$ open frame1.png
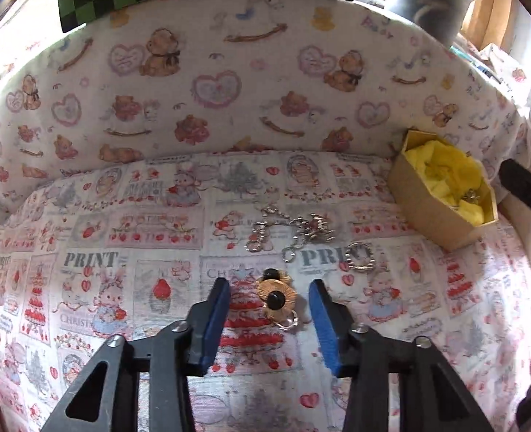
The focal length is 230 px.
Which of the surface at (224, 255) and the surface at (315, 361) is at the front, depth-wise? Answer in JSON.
{"answer": "surface at (315, 361)"}
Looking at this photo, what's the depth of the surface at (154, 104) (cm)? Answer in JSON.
{"answer_cm": 13.8}
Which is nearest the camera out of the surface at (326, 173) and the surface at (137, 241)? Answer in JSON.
{"answer": "surface at (137, 241)"}
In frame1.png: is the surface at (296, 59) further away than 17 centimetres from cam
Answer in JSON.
{"answer": false}
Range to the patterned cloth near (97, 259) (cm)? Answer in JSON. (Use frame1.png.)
{"answer_cm": 11.9}
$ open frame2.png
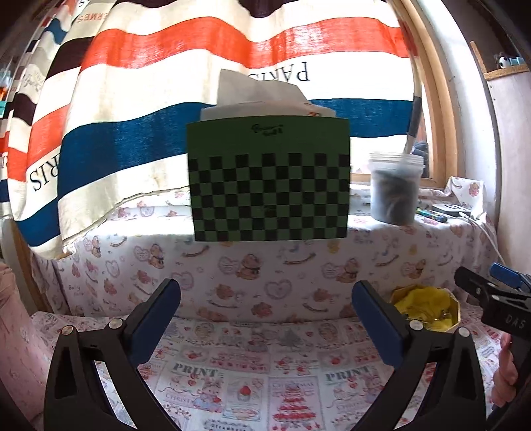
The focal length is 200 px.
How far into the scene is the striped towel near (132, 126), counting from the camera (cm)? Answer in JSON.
{"answer_cm": 19.6}
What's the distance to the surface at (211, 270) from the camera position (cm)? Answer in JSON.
{"answer_cm": 25.0}
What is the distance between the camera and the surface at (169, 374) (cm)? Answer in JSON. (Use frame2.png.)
{"answer_cm": 16.5}
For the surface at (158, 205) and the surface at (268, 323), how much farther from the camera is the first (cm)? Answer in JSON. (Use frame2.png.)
{"answer_cm": 7.0}
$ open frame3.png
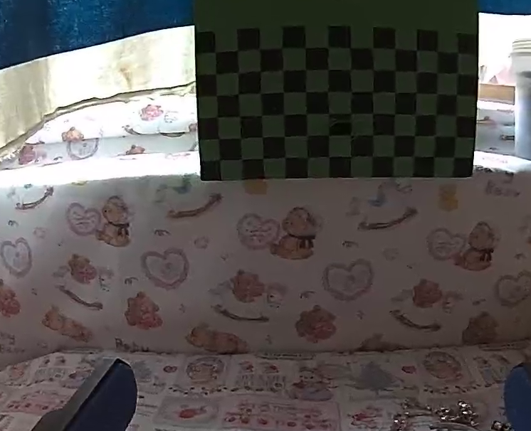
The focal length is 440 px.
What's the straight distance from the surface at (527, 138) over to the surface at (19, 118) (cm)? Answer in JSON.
{"answer_cm": 36.2}
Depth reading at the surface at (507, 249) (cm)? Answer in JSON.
{"answer_cm": 28.5}
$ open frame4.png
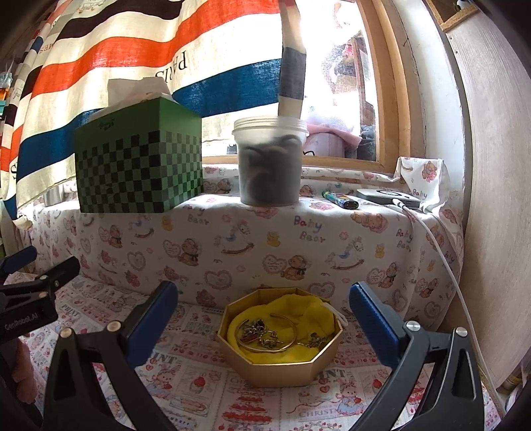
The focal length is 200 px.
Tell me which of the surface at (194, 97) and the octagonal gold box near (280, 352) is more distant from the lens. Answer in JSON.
{"answer": "surface at (194, 97)"}
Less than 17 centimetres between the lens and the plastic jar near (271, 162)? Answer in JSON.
{"answer": false}
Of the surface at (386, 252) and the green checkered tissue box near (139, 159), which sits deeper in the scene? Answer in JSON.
{"answer": "surface at (386, 252)"}
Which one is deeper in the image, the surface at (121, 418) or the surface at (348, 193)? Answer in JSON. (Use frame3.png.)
{"answer": "surface at (348, 193)"}
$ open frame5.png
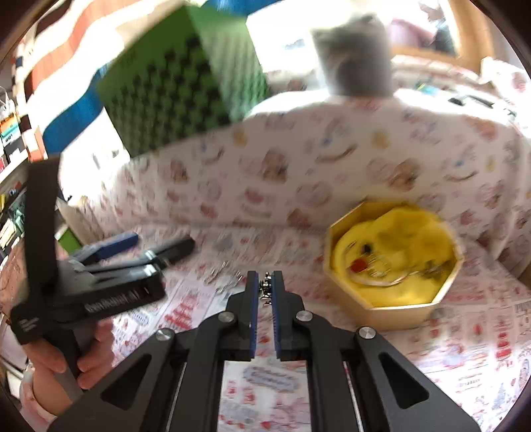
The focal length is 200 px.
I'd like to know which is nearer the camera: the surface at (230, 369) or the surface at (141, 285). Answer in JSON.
{"answer": "surface at (141, 285)"}
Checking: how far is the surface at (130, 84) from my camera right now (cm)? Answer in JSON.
{"answer_cm": 14.0}
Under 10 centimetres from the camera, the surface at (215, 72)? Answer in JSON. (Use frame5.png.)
{"answer": false}
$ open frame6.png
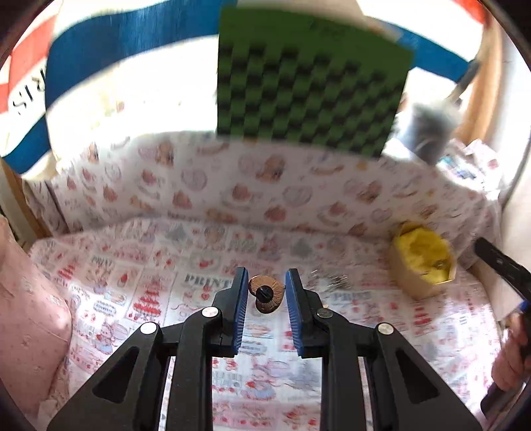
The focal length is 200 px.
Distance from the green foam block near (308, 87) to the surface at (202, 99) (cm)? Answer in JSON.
{"answer_cm": 19.6}
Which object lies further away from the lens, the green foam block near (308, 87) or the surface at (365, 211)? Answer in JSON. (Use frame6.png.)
{"answer": "surface at (365, 211)"}
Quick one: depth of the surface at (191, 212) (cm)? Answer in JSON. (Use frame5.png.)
{"answer_cm": 29.4}
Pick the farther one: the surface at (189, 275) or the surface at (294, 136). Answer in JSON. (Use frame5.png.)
{"answer": "surface at (189, 275)"}
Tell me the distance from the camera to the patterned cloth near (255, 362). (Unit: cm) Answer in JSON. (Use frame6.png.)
{"answer_cm": 15.9}
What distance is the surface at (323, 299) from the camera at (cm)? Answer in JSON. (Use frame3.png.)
{"answer_cm": 30.6}
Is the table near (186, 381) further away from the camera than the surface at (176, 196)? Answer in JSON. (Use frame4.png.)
{"answer": false}
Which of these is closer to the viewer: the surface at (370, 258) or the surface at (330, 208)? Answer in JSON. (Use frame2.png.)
{"answer": "surface at (330, 208)"}
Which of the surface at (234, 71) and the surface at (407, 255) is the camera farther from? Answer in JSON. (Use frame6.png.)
{"answer": "surface at (407, 255)"}
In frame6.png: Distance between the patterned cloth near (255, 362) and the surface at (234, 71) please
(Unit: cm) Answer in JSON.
{"answer_cm": 25.8}
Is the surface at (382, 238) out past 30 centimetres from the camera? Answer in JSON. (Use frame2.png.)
{"answer": false}
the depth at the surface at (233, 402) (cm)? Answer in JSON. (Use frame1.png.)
{"answer_cm": 8.5}
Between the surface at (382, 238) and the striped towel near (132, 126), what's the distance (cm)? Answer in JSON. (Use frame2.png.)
{"answer_cm": 35.6}
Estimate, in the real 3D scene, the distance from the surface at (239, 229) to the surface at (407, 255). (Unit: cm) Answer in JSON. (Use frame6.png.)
{"answer_cm": 25.8}
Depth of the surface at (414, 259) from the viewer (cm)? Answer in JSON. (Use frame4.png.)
{"answer_cm": 19.8}
